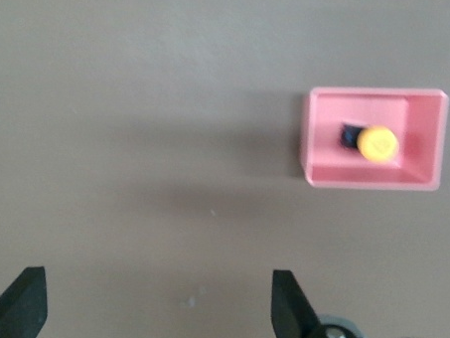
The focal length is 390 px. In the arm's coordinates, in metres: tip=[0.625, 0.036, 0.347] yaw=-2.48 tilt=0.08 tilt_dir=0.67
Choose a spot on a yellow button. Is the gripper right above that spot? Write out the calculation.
Yellow button: pixel (376, 142)
Going straight down, the gripper lands at: (198, 153)
Gap right in the image ≈ 0.197 m
Gap up in the image ≈ 0.023 m
Image right, in the arm's axes = (cos(yaw), sin(yaw)) = (cos(-2.48), sin(-2.48)) = (-0.789, -0.614)
Image up, in the arm's axes = (-sin(yaw), cos(yaw)) = (0.614, -0.789)
Move = gap right × image right + gap up × image up = 0.197 × (-0.789, -0.614) + 0.023 × (0.614, -0.789) = (-0.141, -0.139) m
Goal = tip + move = (0.625, 0.036) + (-0.141, -0.139) = (0.484, -0.103) m
Length of the move = √((-0.141)² + (-0.139)²) = 0.198 m
Lined up (within 0.02 m)? 0.198 ≥ 0.02, so no
